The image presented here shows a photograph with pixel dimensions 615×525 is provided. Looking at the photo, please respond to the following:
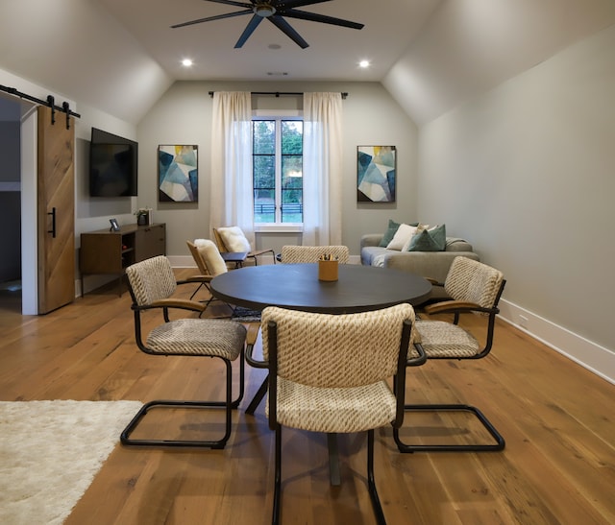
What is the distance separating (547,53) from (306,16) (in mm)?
1956

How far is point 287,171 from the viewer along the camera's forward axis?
7828 millimetres

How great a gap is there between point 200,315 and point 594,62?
12.6 ft

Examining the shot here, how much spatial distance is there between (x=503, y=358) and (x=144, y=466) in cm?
258

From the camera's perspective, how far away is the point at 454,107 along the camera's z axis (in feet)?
19.5

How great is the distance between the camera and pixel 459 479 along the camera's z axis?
1.94 metres

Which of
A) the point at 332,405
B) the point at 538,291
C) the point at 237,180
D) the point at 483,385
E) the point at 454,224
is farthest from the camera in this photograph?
the point at 237,180

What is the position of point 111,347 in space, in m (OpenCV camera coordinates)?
(-1.52, 0.67, 3.62)

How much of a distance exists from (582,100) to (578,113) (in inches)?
3.7

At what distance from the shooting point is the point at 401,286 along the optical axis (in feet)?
7.25

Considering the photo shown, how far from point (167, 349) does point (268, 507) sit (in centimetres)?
85

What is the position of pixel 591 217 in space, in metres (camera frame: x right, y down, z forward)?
(1.98, -0.32, 3.25)

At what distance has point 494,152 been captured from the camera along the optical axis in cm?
480

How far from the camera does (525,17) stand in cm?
359

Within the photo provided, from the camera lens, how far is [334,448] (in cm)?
197

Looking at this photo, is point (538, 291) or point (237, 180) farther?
point (237, 180)

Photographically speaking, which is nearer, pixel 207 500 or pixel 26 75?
pixel 207 500

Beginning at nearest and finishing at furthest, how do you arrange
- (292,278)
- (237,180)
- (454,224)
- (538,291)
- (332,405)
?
(332,405)
(292,278)
(538,291)
(454,224)
(237,180)

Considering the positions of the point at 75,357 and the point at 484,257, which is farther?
the point at 484,257

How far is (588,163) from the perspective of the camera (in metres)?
3.27

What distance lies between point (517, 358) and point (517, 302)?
3.43 feet

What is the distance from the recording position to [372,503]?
177cm

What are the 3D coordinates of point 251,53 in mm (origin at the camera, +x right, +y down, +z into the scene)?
(-740, -2756, 6117)
